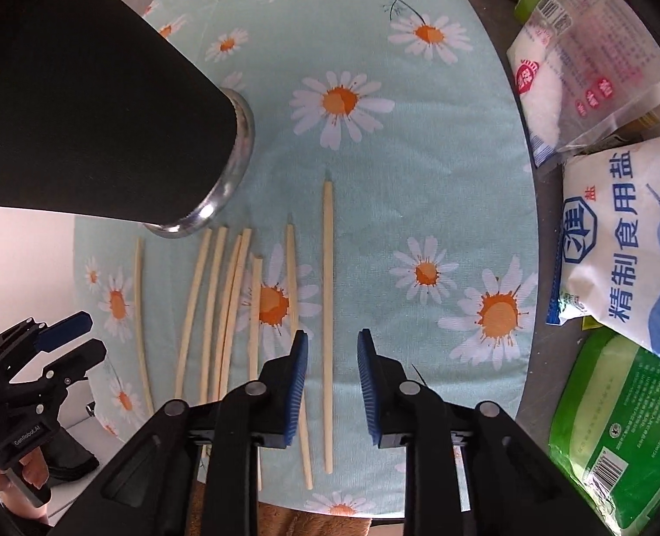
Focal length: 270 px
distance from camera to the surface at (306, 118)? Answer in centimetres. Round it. around 15 cm
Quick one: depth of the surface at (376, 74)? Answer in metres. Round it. around 0.14 m
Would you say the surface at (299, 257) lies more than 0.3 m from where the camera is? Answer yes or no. no
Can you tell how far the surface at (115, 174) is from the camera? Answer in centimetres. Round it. around 8 cm
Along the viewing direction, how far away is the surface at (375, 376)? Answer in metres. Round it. around 0.08 m
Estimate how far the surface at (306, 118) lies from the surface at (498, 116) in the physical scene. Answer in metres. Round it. around 0.12 m
